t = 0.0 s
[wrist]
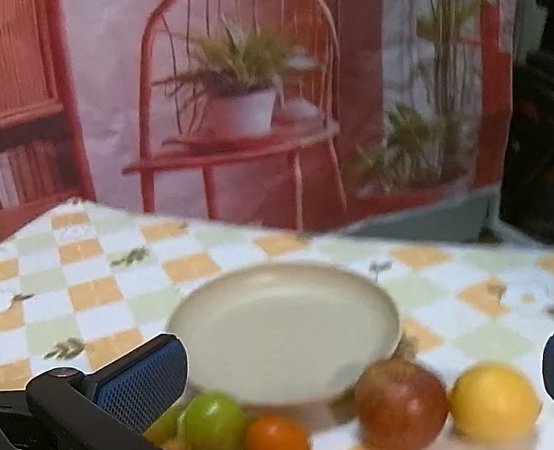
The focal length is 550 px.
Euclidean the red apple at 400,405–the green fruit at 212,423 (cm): 12.4
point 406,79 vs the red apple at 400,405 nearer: red apple at 400,405
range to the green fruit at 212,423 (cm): 34.8
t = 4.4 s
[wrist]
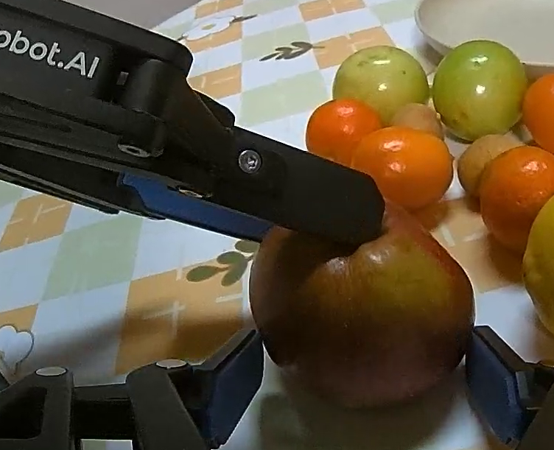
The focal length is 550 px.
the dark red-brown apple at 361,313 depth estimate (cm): 12.3
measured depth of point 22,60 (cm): 8.5
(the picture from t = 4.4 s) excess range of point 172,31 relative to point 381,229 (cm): 42.9
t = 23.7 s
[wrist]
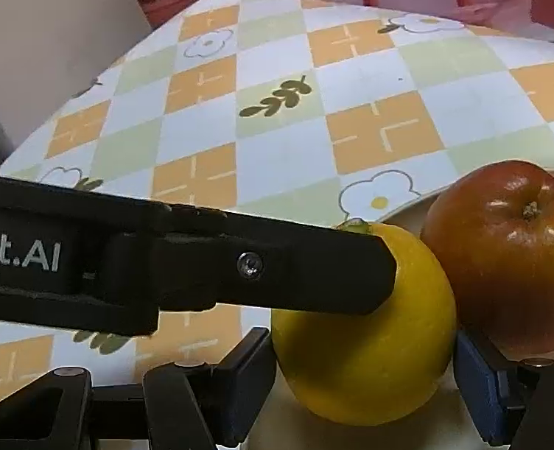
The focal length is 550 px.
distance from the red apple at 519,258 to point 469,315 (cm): 2.5
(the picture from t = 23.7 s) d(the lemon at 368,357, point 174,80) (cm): 33.8
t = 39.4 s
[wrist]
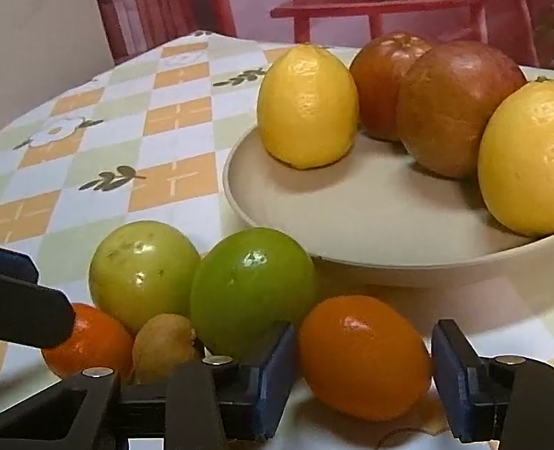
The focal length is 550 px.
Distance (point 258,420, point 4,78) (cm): 132.6
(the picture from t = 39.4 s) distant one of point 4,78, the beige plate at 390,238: point 4,78
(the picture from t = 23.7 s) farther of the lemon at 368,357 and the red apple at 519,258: red apple
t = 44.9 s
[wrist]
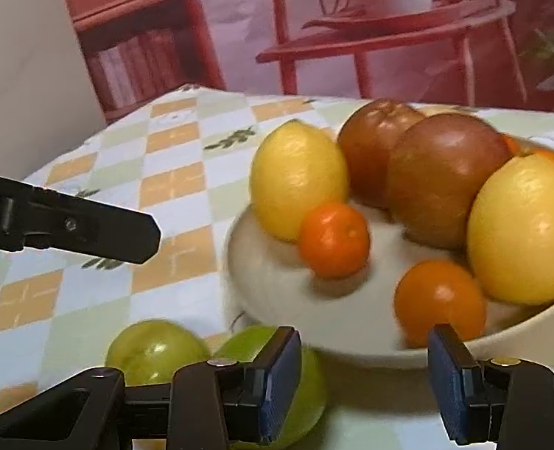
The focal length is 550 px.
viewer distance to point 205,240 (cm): 35.8
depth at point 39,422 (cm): 7.9
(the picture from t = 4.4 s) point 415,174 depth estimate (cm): 21.7
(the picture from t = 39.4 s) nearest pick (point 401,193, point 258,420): point 258,420
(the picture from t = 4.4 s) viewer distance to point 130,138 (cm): 9.0
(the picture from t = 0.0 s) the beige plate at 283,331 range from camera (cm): 48.5
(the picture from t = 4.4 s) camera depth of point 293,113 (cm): 33.6
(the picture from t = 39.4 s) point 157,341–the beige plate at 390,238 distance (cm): 11.3
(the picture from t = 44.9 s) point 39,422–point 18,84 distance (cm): 126.8
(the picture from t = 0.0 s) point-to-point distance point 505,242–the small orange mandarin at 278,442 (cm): 133.5
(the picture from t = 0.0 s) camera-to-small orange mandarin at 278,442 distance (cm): 34.0
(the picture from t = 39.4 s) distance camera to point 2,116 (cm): 123.4
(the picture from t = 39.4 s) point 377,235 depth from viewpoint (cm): 24.4
